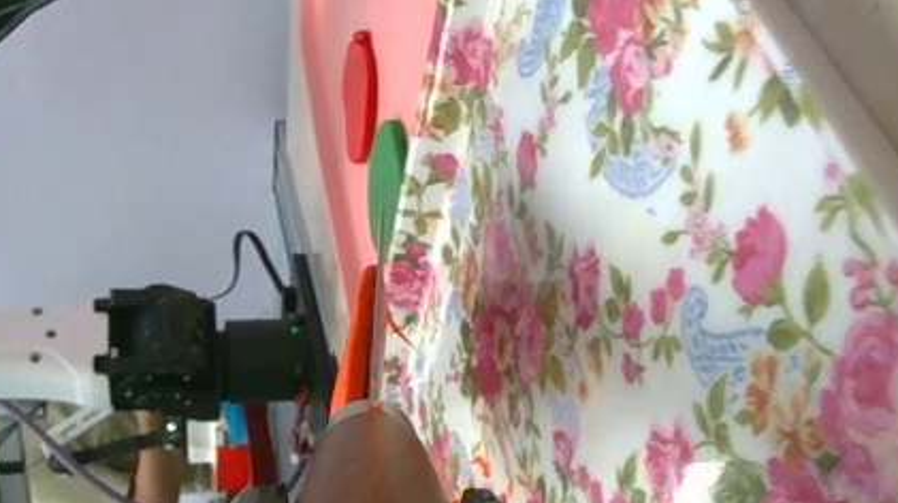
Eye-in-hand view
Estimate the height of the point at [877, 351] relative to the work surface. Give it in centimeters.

0.0 centimeters

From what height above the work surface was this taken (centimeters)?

9.7 centimeters

